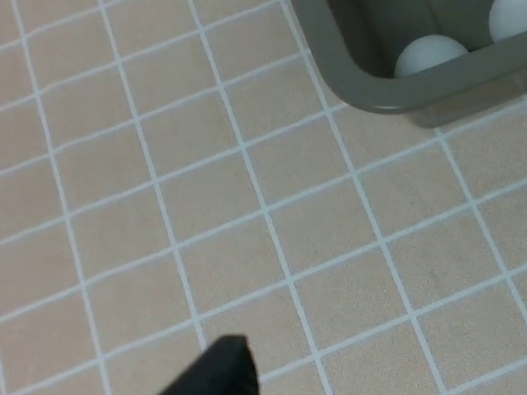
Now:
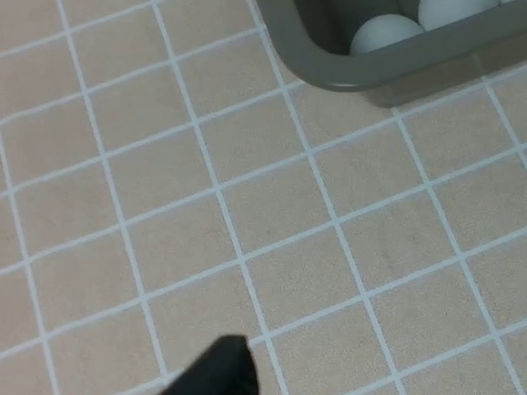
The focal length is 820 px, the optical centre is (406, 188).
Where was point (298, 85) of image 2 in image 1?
[342, 107]
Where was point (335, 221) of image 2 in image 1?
[381, 241]
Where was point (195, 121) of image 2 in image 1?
[242, 145]
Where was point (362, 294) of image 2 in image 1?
[410, 313]
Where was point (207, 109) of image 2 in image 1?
[253, 133]
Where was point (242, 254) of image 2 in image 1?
[290, 275]
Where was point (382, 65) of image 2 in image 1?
[425, 87]
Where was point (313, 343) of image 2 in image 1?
[362, 363]
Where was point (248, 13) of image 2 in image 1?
[292, 38]
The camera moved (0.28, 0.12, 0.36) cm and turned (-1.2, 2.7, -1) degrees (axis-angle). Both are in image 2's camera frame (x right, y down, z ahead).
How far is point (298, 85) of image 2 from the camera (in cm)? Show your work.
Match in image 1: (342, 107)
Lens distortion: small
Corrected for the turn = (342, 107) rotated by (1.2, -2.7, 1) degrees = (304, 88)
Disparity in x = 304 - 298 = 6 px, too small to triangulate
Depth by eye ≈ 41.7 cm
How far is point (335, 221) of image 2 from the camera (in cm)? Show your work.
Match in image 1: (381, 241)
Lens distortion: small
Corrected for the turn = (381, 241) rotated by (1.2, -2.7, 1) degrees = (342, 223)
Disparity in x = 342 - 335 = 7 px, too small to triangulate
Depth by eye ≈ 38.7 cm
